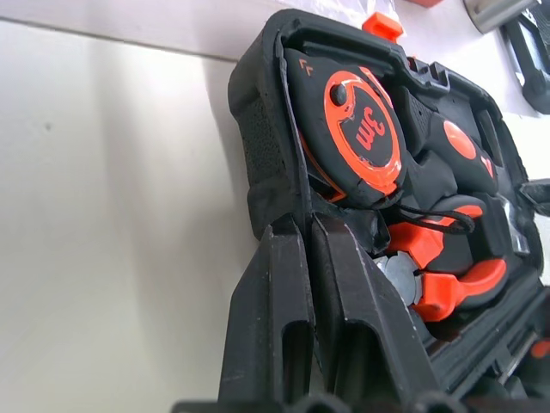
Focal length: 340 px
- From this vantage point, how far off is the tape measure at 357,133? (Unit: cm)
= 11.8
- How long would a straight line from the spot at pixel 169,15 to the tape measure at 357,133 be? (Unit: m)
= 0.086
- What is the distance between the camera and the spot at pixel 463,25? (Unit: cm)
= 37.3
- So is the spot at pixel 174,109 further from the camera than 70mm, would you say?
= yes
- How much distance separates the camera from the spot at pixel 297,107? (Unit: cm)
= 10.5
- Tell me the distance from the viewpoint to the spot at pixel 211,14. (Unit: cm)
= 14.4
